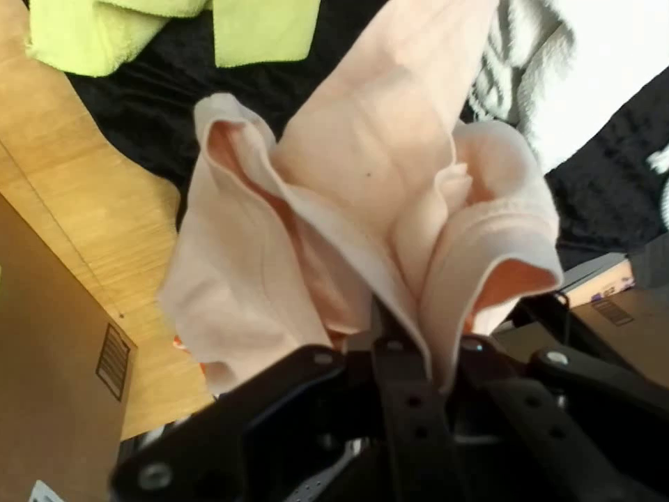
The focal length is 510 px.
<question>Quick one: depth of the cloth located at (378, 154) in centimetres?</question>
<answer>16.6 cm</answer>
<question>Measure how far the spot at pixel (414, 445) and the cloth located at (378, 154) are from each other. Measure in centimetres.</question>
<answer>10.2 cm</answer>
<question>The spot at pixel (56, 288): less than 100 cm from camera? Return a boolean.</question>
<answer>True</answer>
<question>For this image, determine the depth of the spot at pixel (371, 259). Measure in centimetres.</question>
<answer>15.1 cm</answer>
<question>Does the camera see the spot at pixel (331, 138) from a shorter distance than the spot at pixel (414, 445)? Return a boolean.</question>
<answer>False</answer>
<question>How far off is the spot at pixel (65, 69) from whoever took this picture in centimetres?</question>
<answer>36.9 cm</answer>
